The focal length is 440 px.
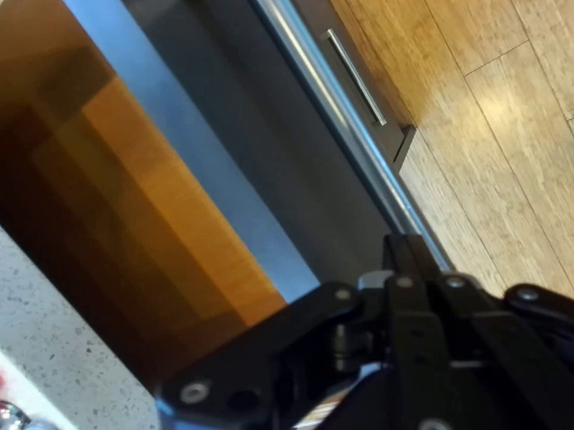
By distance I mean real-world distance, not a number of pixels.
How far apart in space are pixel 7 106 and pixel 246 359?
0.290 metres

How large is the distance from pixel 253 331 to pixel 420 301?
0.150 ft

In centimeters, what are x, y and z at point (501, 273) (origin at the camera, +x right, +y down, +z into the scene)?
(50.6, 13.9, 99.5)

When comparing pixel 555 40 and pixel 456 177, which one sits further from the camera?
pixel 456 177

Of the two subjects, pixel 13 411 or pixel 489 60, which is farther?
pixel 489 60

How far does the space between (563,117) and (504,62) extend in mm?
162

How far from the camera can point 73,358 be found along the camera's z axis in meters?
0.214

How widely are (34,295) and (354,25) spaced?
854 mm

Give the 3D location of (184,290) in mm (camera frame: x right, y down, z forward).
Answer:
(-78, 58, 345)

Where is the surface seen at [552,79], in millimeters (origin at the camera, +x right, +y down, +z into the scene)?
(514, -263, 811)

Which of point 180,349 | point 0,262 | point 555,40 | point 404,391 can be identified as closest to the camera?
point 404,391

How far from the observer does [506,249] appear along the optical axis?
97.1 centimetres

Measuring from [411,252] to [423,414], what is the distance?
0.276 ft

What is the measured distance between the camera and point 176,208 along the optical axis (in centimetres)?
31.5

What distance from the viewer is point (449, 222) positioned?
0.997 m

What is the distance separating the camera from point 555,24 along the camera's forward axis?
0.774m

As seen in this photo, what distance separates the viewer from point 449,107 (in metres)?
0.901

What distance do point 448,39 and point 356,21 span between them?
19.0cm

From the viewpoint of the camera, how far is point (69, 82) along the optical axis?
30.1 centimetres

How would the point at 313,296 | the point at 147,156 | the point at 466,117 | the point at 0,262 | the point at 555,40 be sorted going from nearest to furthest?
the point at 313,296
the point at 0,262
the point at 147,156
the point at 555,40
the point at 466,117

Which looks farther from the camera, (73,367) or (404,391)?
(73,367)

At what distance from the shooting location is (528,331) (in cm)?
9.4

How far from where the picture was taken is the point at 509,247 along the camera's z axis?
3.172 feet
